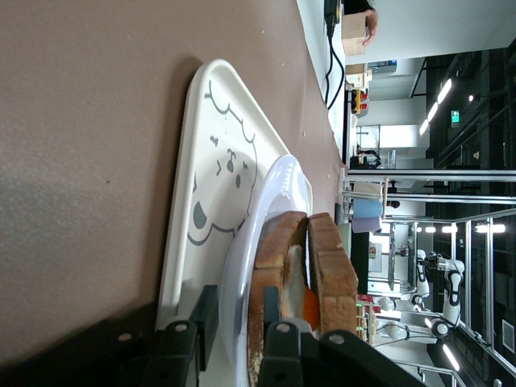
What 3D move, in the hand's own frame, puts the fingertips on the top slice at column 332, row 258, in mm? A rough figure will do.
The move is 57 millimetres right, 18 millimetres up and 43 millimetres forward.
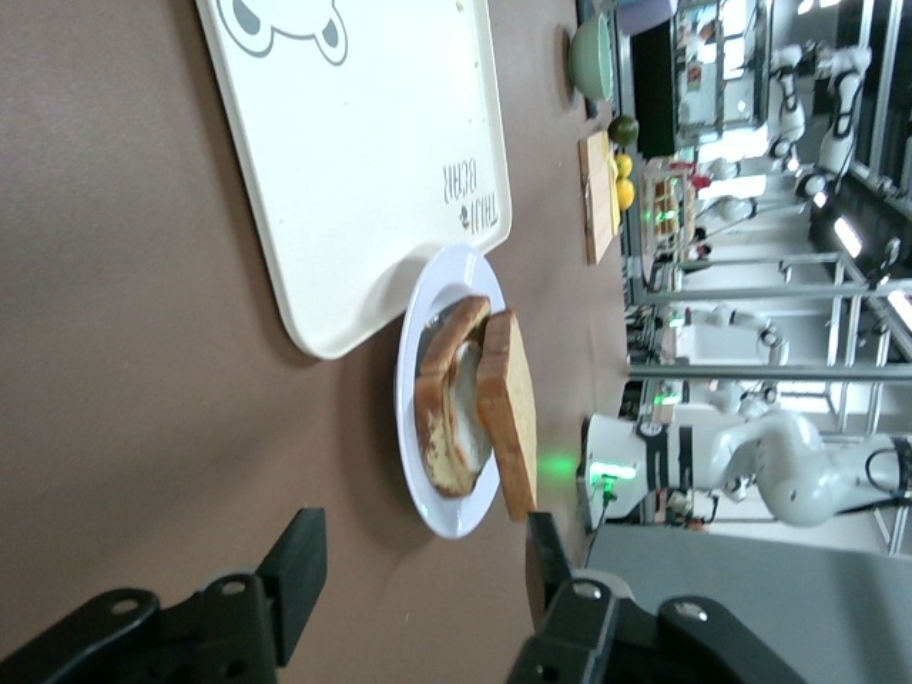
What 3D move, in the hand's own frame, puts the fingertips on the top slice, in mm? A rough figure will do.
The move is 42 millimetres right, 4 millimetres up and 195 millimetres forward.
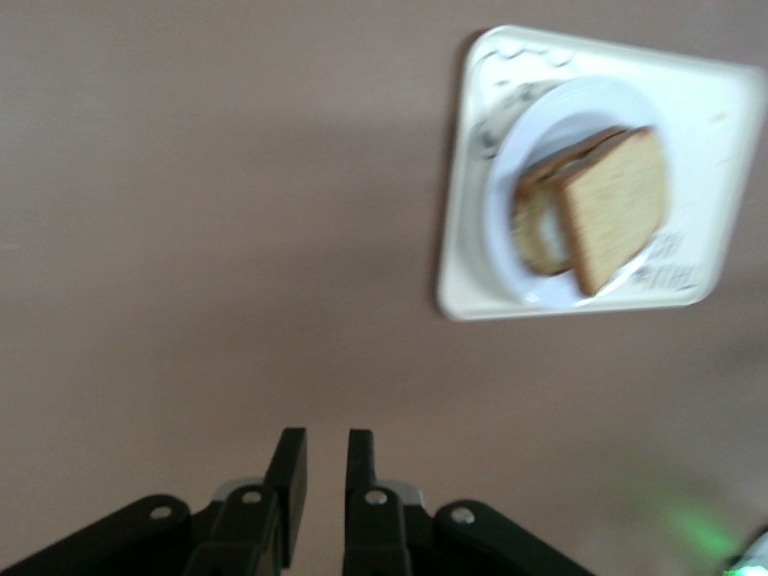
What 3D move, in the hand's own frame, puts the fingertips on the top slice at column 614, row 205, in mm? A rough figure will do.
The move is 246 millimetres right, 108 millimetres up and 321 millimetres forward.
